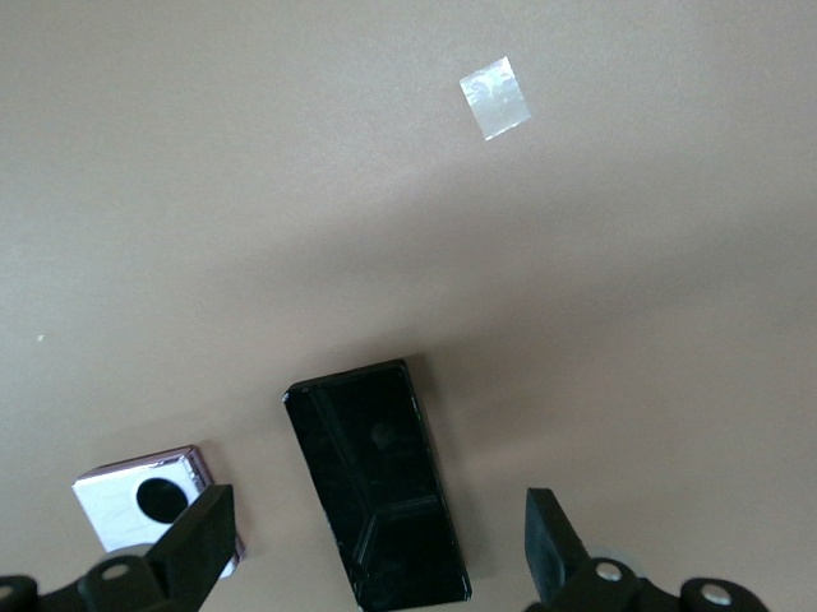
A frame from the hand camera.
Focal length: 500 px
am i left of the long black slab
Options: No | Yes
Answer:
No
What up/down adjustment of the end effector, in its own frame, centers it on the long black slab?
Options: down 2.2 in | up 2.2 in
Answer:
down 2.2 in
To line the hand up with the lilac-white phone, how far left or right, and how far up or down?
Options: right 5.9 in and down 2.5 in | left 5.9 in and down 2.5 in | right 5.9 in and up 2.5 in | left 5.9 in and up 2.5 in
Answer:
left 5.9 in and down 2.5 in
